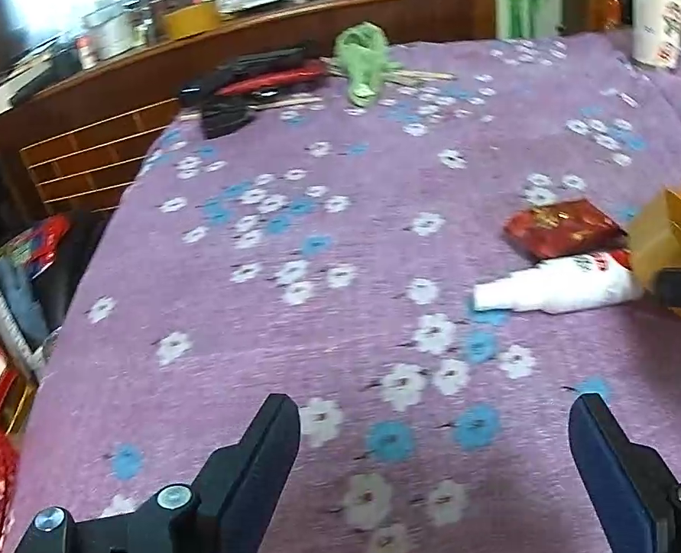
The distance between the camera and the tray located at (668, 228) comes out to 0.190 m.
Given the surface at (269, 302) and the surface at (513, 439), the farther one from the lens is the surface at (269, 302).
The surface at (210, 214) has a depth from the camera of 0.396 m.
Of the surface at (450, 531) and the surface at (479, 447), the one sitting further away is the surface at (479, 447).
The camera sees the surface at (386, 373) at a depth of 0.238 m.
